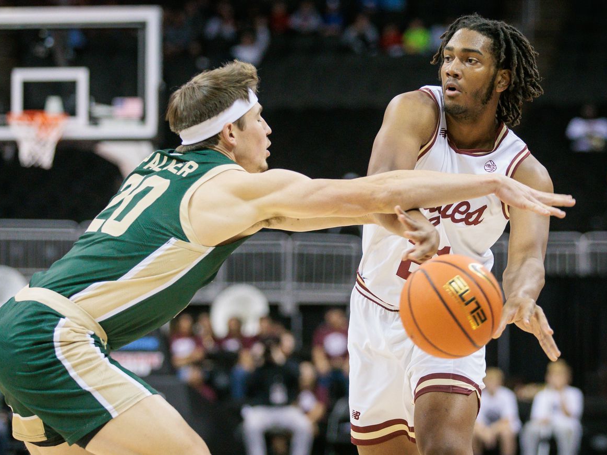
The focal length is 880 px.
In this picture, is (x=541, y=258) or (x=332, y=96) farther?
(x=332, y=96)

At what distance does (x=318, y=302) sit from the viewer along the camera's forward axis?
15.1 meters

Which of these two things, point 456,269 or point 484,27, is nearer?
point 456,269

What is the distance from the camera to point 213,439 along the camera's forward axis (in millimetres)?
11426

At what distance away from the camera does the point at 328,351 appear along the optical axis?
13.3 m

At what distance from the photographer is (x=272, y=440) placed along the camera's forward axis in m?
11.9

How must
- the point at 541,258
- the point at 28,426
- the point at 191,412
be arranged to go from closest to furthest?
the point at 28,426 < the point at 541,258 < the point at 191,412

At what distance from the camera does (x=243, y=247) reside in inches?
594

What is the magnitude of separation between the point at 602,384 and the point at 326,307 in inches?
181

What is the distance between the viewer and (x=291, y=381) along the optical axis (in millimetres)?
11953

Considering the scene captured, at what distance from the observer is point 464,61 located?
4.69 m

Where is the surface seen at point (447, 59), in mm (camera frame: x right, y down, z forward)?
(786, -916, 4776)

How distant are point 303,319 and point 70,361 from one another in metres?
11.4

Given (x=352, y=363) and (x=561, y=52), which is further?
(x=561, y=52)

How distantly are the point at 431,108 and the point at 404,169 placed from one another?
0.50 meters

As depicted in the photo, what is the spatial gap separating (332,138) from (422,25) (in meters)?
3.00

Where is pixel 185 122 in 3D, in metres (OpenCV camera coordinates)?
(-0.56, -0.50, 4.15)

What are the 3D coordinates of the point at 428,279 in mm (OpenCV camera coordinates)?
(571, 238, 4006)

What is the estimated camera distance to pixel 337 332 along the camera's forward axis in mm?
13439

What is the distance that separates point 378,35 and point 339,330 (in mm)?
7465

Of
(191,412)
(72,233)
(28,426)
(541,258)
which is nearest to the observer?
(28,426)

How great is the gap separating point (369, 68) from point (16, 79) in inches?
280

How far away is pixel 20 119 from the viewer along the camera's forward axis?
38.1 feet
